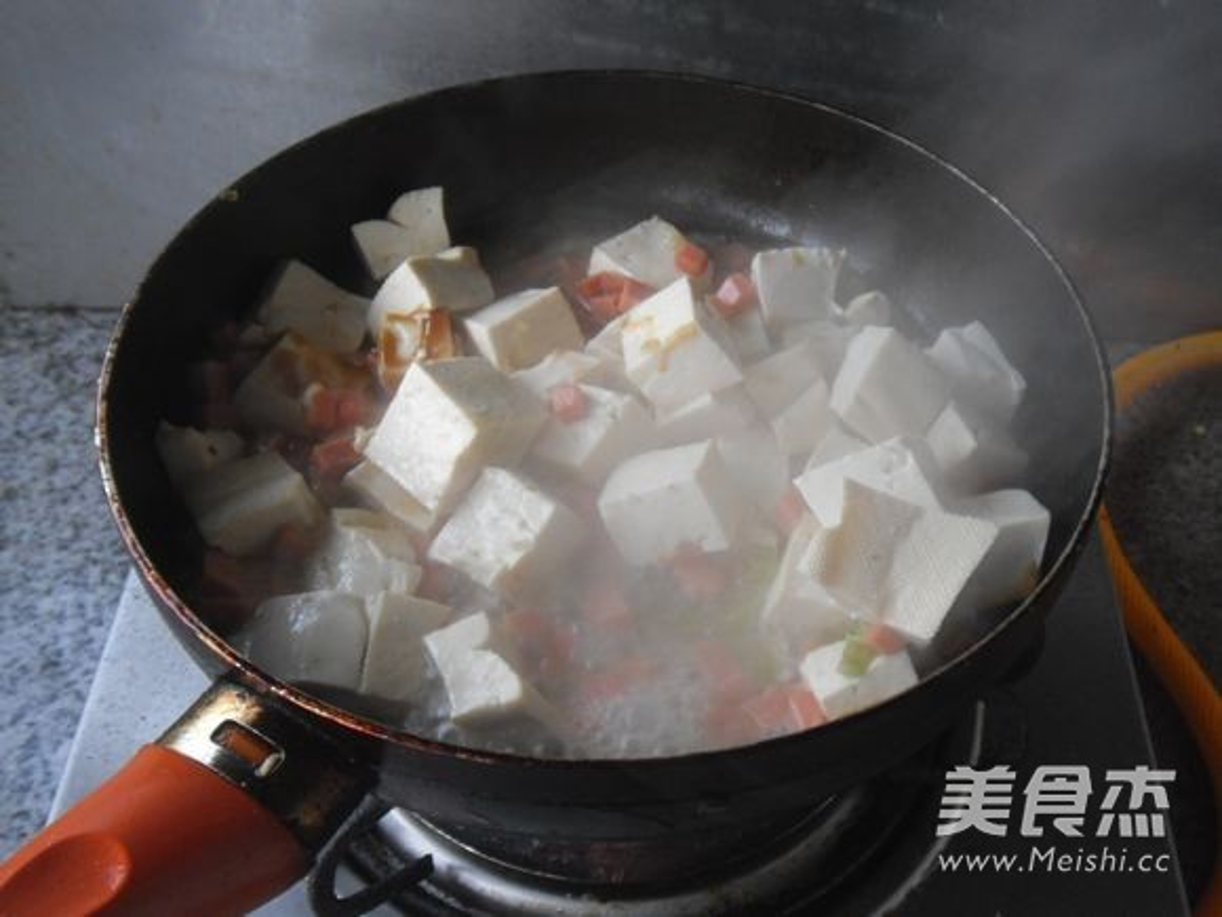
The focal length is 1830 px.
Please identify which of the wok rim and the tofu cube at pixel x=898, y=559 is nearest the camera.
I'd say the wok rim.
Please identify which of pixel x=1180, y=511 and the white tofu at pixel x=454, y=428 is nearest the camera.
I'd say the white tofu at pixel x=454, y=428.
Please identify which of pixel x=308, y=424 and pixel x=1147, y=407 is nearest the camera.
I'd say pixel x=308, y=424.
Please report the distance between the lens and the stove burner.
I'd estimate 54.8 cm.
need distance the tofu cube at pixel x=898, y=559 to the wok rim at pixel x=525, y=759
Estimated: 13.8 cm.
